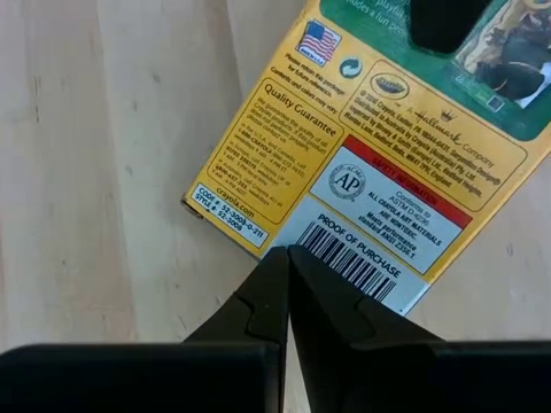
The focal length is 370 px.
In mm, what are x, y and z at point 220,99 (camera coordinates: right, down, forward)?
(-16, -30, 105)

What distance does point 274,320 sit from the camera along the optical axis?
0.214 ft

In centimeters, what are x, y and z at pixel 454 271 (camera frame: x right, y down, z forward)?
(4.7, 1.7, 10.0)

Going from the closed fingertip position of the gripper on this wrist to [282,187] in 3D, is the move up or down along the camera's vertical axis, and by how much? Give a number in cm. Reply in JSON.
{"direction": "up", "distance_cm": 2.3}

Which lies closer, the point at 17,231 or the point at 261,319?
the point at 261,319

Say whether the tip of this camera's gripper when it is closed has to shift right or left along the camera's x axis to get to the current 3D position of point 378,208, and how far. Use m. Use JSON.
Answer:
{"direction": "right", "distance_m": 0.021}

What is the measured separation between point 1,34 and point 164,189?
0.070 metres

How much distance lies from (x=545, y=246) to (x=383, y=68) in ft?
0.206

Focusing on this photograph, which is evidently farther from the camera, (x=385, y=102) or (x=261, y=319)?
(x=385, y=102)

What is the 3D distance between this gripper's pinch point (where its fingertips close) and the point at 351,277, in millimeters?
17

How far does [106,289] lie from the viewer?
0.321ft

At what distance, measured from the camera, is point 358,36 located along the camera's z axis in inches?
3.77

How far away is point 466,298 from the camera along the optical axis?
100mm

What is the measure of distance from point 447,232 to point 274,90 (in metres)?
0.057

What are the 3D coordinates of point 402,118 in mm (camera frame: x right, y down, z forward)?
(32, -22, 95)

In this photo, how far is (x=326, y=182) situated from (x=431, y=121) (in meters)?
0.029

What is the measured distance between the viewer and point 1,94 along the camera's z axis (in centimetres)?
10.7

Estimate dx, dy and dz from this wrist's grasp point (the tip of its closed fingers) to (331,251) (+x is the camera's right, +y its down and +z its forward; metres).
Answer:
(0.009, -0.006, -0.009)

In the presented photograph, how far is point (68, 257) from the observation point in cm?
10.0

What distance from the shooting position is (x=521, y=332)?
99 millimetres

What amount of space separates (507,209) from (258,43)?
8.1 cm

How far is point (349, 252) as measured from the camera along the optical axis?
10.0 centimetres

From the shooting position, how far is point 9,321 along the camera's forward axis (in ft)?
0.334

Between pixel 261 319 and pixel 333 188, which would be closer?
pixel 261 319

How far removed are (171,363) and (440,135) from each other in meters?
0.083
